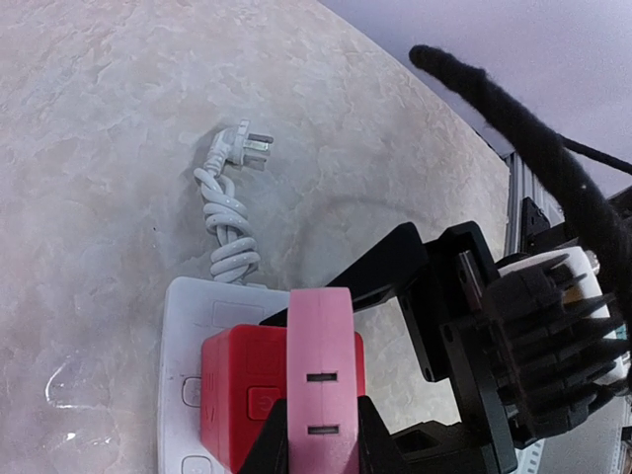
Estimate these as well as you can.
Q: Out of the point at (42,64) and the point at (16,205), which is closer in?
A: The point at (16,205).
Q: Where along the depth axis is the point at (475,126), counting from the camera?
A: Approx. 0.501 meters.
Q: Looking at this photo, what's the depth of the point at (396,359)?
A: Approx. 0.255 meters.
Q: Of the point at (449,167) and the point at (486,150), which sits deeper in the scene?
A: The point at (486,150).
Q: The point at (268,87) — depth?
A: Approx. 0.298 meters.
